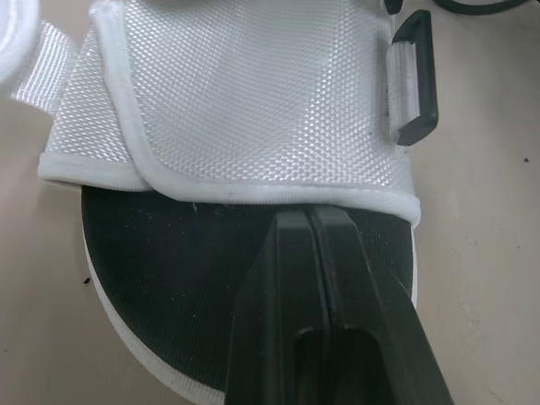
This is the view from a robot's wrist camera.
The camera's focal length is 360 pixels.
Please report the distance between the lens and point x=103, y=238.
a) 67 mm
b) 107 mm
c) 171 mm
b
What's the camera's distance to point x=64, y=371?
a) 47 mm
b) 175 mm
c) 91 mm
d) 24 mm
c
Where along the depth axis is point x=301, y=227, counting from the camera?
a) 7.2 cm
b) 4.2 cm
a
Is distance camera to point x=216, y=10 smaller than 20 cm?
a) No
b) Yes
b
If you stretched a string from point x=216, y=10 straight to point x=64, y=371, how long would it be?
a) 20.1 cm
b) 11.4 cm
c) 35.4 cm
b
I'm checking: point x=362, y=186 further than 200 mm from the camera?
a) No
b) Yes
a
